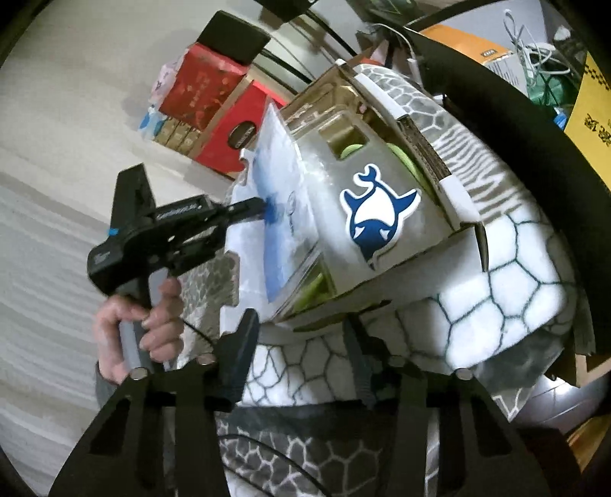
- shallower of the point at (x=208, y=277) and the point at (x=291, y=175): the point at (x=291, y=175)
- measured depth of the point at (x=457, y=275): 4.2 inches
- estimated depth of the point at (x=173, y=282): 6.9 inches
- est. distance the point at (x=173, y=282) to the point at (x=415, y=293): 7.1 inches
- estimated depth of the point at (x=330, y=432): 5.6 inches
- the point at (x=332, y=418) camera range: 5.8 inches
